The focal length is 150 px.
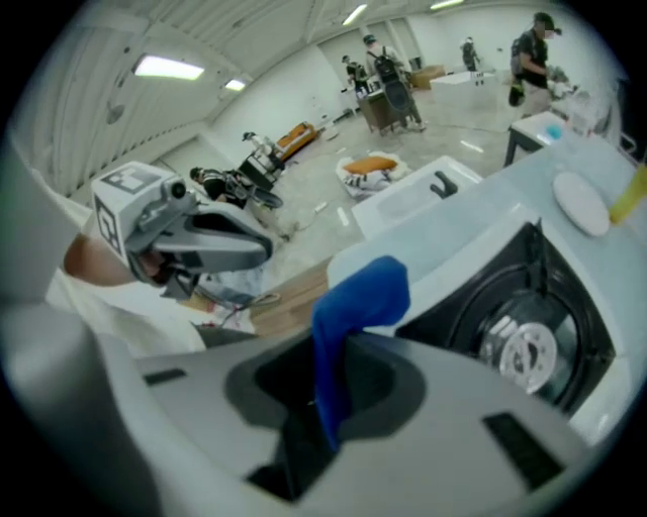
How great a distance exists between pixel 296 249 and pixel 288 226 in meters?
0.620

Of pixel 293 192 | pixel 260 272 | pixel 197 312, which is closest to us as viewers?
pixel 197 312

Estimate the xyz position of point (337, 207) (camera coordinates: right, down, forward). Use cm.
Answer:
(11.5, -64.2, 207.9)

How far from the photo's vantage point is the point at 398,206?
2.294ft

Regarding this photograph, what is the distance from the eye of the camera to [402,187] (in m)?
0.675

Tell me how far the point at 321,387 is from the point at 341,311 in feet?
0.208

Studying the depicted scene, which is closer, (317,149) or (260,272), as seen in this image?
(260,272)

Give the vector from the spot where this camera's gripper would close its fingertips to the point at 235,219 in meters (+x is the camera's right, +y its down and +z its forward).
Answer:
(-0.089, -0.087, 0.032)

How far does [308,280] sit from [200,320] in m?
1.445

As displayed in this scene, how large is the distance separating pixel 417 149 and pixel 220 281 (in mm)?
3230

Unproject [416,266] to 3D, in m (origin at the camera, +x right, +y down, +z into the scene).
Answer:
(0.147, 0.022, 0.235)

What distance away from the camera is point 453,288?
5.11 inches

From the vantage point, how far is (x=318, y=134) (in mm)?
4222

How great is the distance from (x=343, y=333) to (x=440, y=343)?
110 mm

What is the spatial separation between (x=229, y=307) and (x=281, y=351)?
2.079m

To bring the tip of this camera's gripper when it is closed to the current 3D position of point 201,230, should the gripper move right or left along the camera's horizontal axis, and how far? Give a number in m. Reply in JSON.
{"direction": "left", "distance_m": 0.108}

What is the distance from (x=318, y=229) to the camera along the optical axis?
2052mm

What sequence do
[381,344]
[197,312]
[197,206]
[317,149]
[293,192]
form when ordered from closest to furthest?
[381,344], [197,206], [197,312], [293,192], [317,149]

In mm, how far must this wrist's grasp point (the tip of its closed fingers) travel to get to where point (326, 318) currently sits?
20

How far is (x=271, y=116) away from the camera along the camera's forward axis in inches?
144.78

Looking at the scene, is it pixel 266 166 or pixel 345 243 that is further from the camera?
pixel 266 166

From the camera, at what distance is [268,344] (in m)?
0.075

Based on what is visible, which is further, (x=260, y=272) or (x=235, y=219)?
(x=260, y=272)

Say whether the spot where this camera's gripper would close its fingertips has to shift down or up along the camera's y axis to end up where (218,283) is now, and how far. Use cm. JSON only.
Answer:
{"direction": "down", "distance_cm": 30.8}

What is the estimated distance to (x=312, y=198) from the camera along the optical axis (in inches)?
99.45

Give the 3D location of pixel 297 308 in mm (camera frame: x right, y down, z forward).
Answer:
(-308, 549, 1429)

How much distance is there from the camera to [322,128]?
409.4 centimetres
